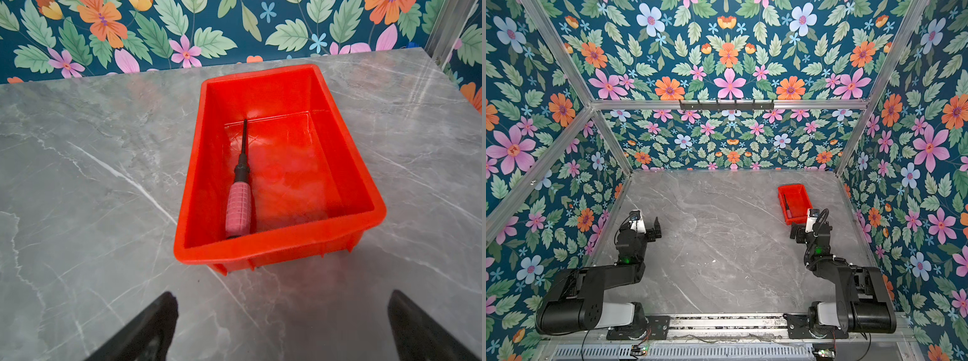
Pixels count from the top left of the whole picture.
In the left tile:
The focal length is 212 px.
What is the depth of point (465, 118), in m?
0.264
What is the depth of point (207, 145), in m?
0.200
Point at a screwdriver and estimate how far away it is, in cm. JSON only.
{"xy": [240, 181], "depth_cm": 20.0}
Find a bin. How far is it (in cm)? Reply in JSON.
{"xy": [278, 250], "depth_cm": 12.6}
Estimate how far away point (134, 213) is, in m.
0.219
